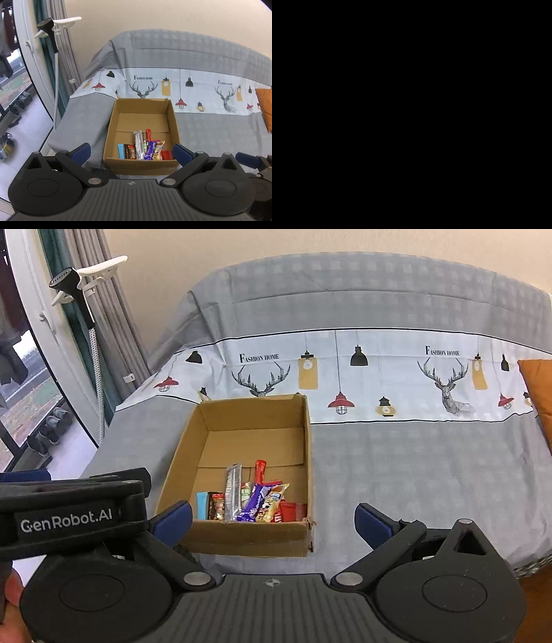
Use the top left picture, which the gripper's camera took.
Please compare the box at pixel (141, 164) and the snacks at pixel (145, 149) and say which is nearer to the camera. the box
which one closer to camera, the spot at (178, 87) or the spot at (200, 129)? the spot at (200, 129)
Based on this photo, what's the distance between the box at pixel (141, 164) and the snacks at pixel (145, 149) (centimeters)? about 9.7 centimeters
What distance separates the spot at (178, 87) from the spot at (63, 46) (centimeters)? about 93.9 centimeters
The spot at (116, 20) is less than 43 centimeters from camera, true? nope
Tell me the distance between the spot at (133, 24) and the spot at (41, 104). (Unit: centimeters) about 192.7 centimeters
